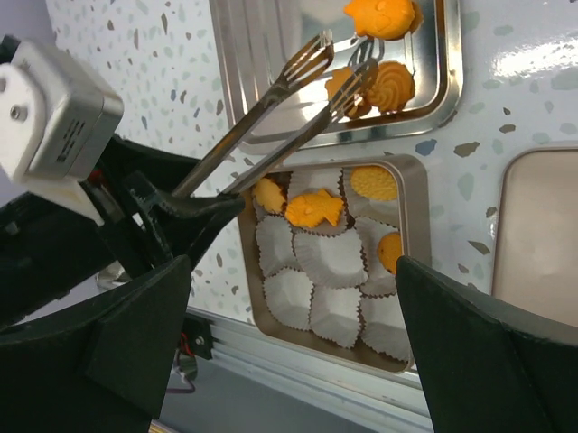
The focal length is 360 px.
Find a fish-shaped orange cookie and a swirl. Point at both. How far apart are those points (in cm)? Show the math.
Fish-shaped orange cookie: pixel (308, 209), depth ≈ 35.7 cm
Swirl: pixel (392, 89), depth ≈ 29.1 cm
Gap in the image plane ≈ 11.8 cm
Depth gap = 35.7 − 29.1 = 6.6 cm
Straight-line distance = √(gap in the image plane² + depth gap²) = √(11.8² + 6.6²) = 13.5 cm
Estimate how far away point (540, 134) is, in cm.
25.0
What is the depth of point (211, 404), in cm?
61.1
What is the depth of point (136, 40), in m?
0.51
